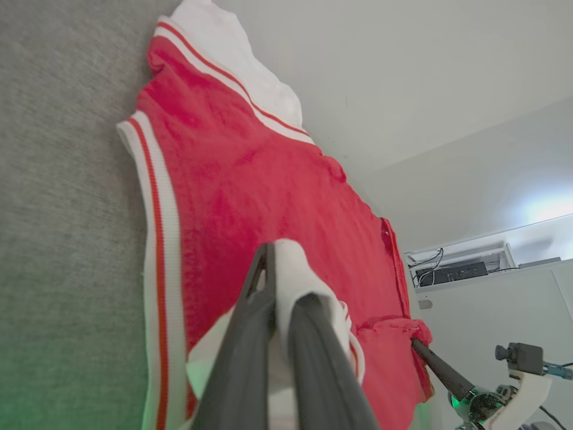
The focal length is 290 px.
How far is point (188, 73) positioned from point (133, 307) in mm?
140

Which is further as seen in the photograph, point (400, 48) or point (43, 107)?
point (400, 48)

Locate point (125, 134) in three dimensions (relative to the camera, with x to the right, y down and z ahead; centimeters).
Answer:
(-7.1, -3.5, 12.5)

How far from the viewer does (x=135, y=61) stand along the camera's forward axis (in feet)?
0.490

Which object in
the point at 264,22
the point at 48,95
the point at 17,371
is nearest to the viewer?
the point at 17,371

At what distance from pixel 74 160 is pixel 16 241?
36mm

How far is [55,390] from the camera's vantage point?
8.5cm

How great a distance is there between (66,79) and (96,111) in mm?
17

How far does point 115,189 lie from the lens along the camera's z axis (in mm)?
118

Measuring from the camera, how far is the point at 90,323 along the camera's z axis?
0.318 feet

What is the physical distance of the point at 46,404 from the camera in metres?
0.082

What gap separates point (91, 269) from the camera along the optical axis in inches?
4.02

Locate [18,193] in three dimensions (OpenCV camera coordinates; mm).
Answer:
(-87, -7, 91)

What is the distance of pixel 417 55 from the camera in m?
0.451

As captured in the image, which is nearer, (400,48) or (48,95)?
(48,95)

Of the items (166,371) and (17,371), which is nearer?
(17,371)

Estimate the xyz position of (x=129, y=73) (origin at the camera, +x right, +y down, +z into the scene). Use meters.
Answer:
(-0.079, -0.072, 0.143)

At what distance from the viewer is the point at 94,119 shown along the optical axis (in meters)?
0.120

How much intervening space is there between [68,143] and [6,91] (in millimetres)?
25

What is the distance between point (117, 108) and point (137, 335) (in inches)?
3.90

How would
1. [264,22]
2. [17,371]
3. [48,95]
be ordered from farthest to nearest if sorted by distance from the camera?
[264,22] > [48,95] > [17,371]

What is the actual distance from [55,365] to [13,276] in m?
0.030

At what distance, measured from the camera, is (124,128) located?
126mm
